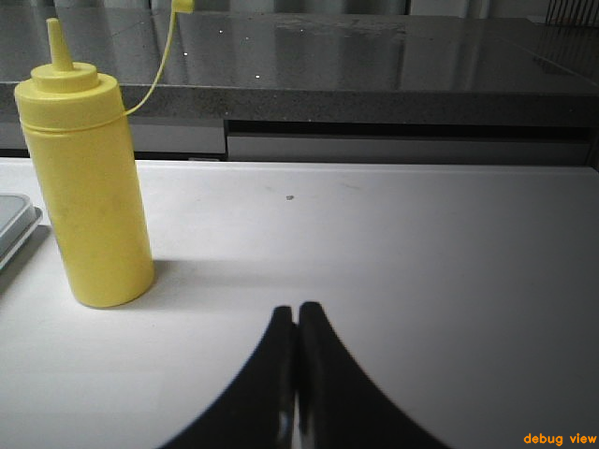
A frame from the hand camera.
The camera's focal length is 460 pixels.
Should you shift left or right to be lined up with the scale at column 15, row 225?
Left
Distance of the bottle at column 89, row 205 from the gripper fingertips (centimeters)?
Approx. 23.3 cm
